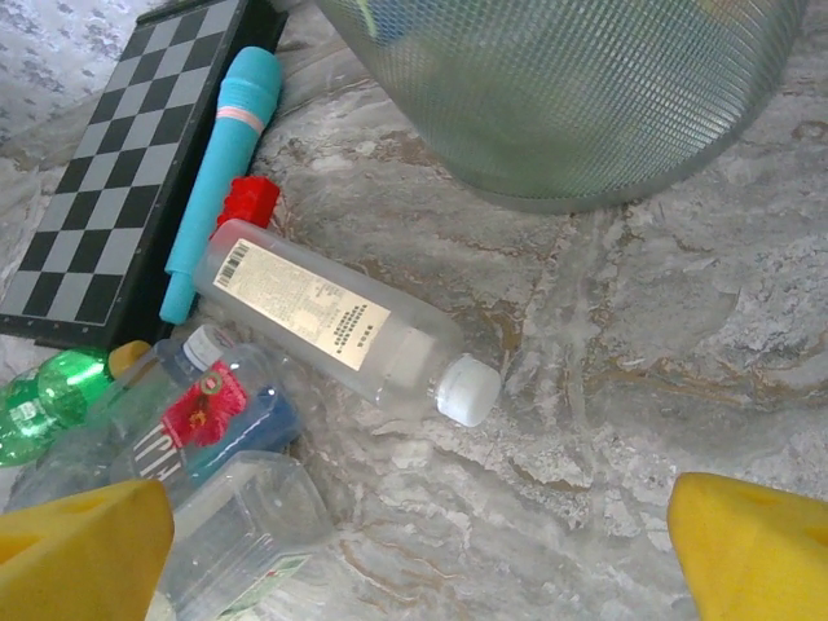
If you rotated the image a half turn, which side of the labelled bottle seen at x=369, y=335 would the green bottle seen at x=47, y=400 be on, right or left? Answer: right
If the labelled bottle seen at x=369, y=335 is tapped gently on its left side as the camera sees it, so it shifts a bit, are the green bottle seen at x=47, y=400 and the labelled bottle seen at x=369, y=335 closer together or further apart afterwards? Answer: further apart
